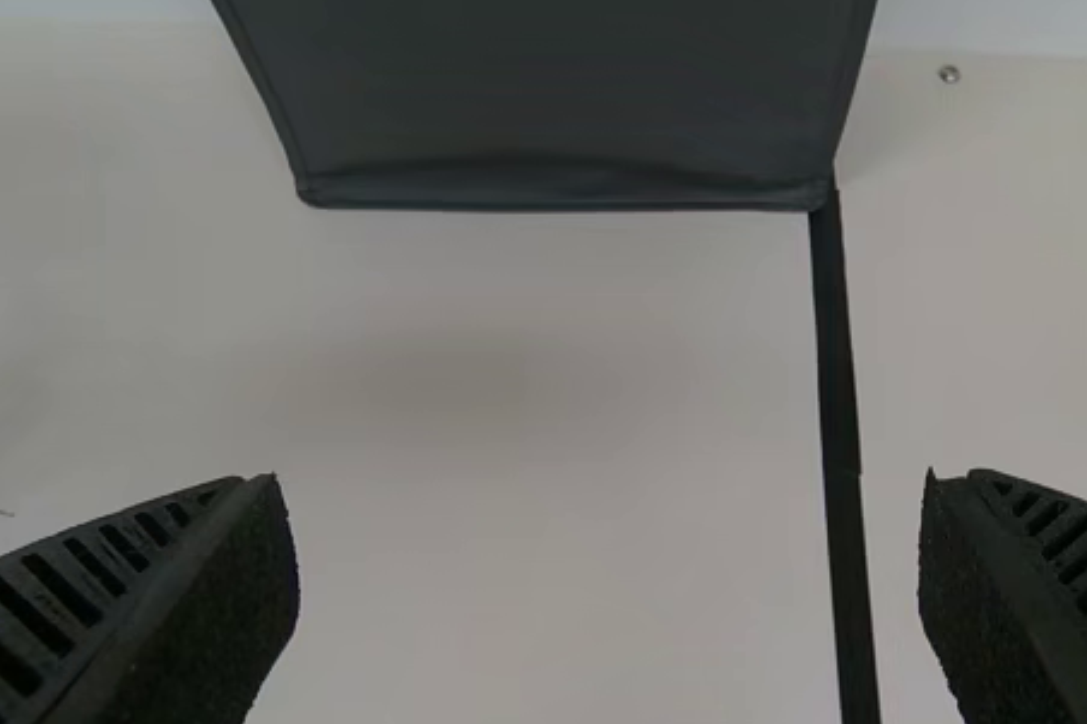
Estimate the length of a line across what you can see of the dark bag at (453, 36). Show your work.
Actual span ≈ 28.9 cm
Endpoints: (232, 36), (864, 36)
Apparent span = 864 - 232 = 632 px
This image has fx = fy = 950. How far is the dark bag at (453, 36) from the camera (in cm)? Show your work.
Depth = focal length · actual span / apparent span = 950 · 28.9 / 632 = 43.4 cm
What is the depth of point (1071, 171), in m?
0.56
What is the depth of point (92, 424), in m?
0.47
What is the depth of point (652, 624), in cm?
43.5
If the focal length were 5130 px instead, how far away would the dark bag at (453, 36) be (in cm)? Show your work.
Depth = focal length · actual span / apparent span = 5130 · 28.9 / 632 = 234.6 cm
